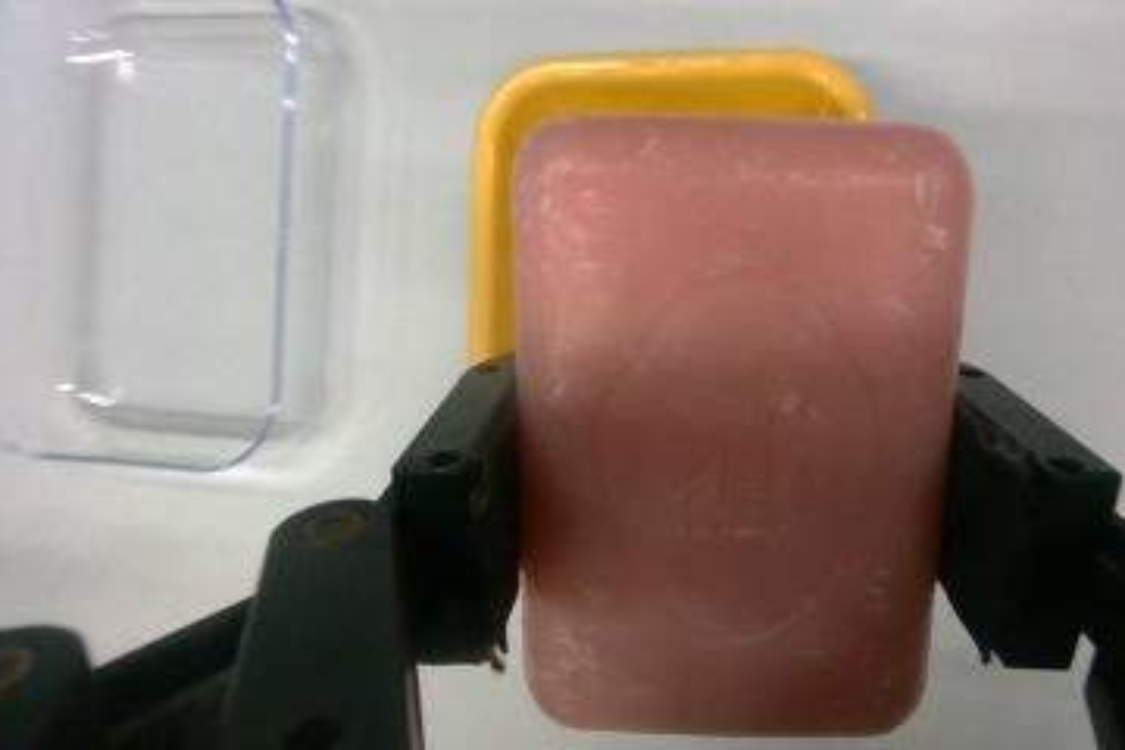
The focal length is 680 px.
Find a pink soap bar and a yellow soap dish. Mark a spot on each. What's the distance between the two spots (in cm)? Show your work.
Pink soap bar: pixel (742, 245), depth ~ 6.4 cm
Yellow soap dish: pixel (751, 82), depth ~ 15.4 cm
Offset across the image ~ 5.6 cm
Depth offset = 15.4 - 6.4 = 9.0 cm
Distance = sqrt(offset across the image**2 + depth offset**2) = sqrt(5.6**2 + 9.0**2) = 10.6 cm
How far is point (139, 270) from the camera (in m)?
0.213
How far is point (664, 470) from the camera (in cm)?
7.0
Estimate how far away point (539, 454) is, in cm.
7.3
